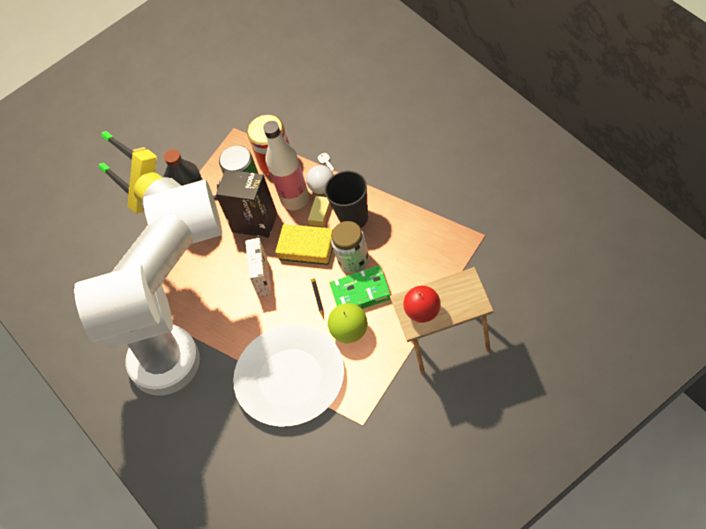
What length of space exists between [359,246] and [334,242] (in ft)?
0.159

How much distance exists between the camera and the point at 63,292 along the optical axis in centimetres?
239.9

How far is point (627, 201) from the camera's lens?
2.311 metres

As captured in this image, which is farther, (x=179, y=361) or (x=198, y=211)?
(x=179, y=361)

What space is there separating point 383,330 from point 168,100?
0.757 metres

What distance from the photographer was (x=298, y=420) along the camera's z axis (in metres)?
2.155

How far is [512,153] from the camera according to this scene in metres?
2.410

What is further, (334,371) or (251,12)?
(251,12)

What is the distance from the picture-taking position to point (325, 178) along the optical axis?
7.821 ft

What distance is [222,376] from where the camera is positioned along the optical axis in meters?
2.246

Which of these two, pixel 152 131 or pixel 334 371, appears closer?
pixel 334 371

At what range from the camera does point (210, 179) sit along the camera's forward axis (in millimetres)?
2489

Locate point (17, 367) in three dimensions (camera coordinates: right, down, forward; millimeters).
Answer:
(-849, 260, 3078)

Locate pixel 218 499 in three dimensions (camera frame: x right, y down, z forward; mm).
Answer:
(-234, 410, 2119)

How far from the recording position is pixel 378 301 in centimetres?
226.8

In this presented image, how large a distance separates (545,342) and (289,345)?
467mm

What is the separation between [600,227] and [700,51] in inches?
19.26

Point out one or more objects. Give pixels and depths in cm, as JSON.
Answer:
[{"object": "plate", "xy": [289, 376], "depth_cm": 221.9}, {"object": "box", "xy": [246, 203], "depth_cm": 229.6}]
